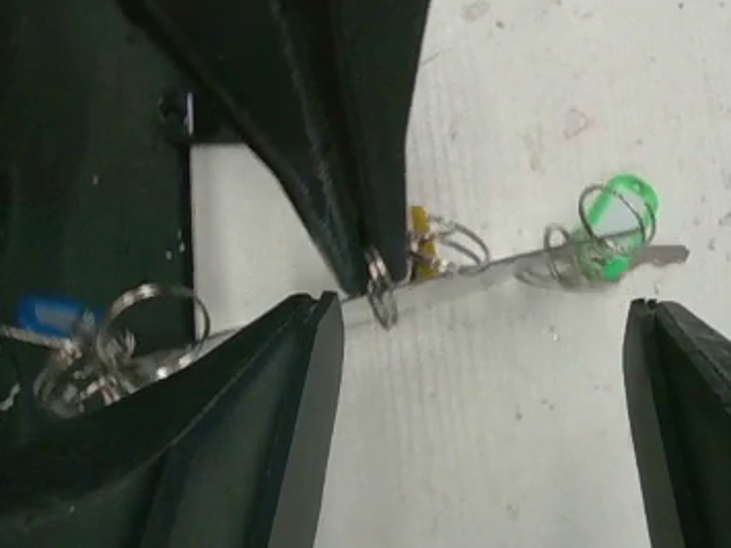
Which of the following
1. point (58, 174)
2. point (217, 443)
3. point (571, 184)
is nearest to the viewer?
point (217, 443)

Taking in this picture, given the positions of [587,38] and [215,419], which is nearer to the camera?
[215,419]

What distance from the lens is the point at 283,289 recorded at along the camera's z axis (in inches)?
12.68

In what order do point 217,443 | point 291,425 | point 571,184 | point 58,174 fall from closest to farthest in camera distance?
point 217,443, point 291,425, point 58,174, point 571,184

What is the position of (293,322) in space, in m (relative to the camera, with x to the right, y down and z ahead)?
(-0.010, 0.007, 0.130)

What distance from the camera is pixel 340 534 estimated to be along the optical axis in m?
0.316

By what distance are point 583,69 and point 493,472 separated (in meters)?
0.161

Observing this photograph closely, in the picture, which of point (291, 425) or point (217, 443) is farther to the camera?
point (291, 425)

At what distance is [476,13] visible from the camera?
1.127 feet

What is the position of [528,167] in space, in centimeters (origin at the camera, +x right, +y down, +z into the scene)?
(6.3, -4.1, 33.9)

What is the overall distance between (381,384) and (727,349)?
0.219 metres

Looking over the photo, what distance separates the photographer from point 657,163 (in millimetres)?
348

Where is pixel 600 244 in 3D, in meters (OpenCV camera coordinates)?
(0.092, -0.012, 0.340)

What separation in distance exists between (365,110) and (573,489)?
0.224 meters

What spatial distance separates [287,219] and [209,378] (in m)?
0.219

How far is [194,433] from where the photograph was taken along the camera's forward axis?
0.090 m

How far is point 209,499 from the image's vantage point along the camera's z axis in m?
0.089

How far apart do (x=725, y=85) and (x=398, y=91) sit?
0.259 metres

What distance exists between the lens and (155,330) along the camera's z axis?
314 mm

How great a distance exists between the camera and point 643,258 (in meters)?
0.343

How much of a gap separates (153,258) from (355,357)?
0.076 m

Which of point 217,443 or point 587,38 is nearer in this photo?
point 217,443

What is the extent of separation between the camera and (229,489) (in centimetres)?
9.6
